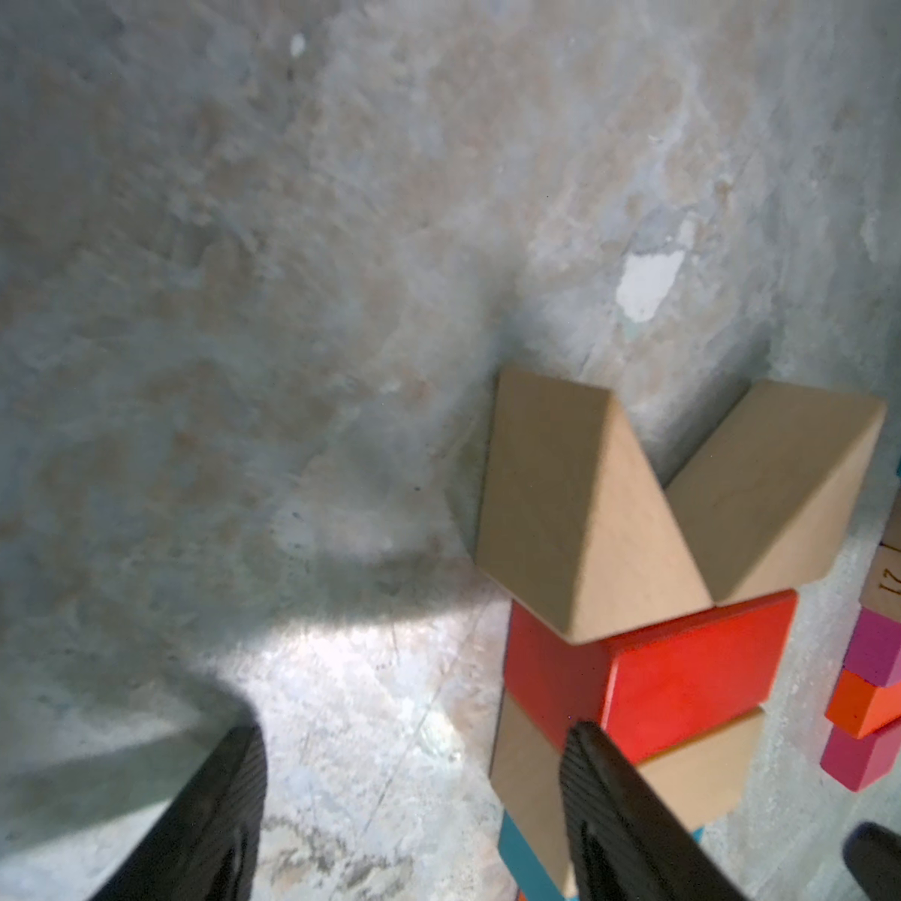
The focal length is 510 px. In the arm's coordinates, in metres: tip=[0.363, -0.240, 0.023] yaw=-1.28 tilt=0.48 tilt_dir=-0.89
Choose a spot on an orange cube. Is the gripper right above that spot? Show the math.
Orange cube: at (866, 705)
Spot straight below the gripper: (381, 695)
Gap right in the image ≈ 0.209 m
Gap up in the image ≈ -0.074 m
Image right, in the arm's axes = (cos(yaw), sin(yaw)) = (cos(-1.28), sin(-1.28)) = (0.287, -0.958)
Image up, in the arm's axes = (-sin(yaw), cos(yaw)) = (0.958, 0.287)
Move = gap right × image right + gap up × image up = 0.209 × (0.287, -0.958) + (-0.074) × (0.958, 0.287) = (-0.011, -0.221) m
New position = tip + move = (0.363, -0.240) + (-0.011, -0.221) = (0.352, -0.461) m
Length of the move = √((-0.011)² + (-0.221)²) = 0.221 m
Lined up (within 0.02 m)? 0.221 ≥ 0.02, so no
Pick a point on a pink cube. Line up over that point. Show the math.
Pink cube: at (856, 761)
Spot straight below the gripper: (381, 695)
Gap right in the image ≈ 0.219 m
Gap up in the image ≈ -0.106 m
Image right, in the arm's axes = (cos(yaw), sin(yaw)) = (cos(-1.28), sin(-1.28)) = (0.287, -0.958)
Image up, in the arm's axes = (-sin(yaw), cos(yaw)) = (0.958, 0.287)
Move = gap right × image right + gap up × image up = 0.219 × (0.287, -0.958) + (-0.106) × (0.958, 0.287) = (-0.039, -0.240) m
New position = tip + move = (0.363, -0.240) + (-0.039, -0.240) = (0.324, -0.480) m
Length of the move = √((-0.039)² + (-0.240)²) = 0.243 m
Lined up already (within 0.02 m)? 0.243 ≥ 0.02, so no
